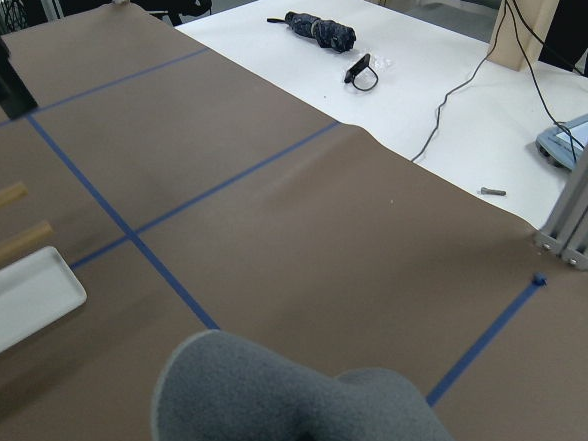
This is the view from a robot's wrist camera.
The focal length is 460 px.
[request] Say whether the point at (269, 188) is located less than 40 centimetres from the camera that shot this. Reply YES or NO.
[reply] NO.
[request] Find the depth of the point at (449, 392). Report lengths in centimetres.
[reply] 46.0 centimetres.
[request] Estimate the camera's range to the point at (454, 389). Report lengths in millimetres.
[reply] 462 millimetres.
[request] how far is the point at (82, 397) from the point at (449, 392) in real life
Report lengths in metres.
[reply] 0.363 metres.
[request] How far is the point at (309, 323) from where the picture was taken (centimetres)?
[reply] 51.7 centimetres.
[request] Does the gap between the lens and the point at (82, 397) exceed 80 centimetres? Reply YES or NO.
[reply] NO.
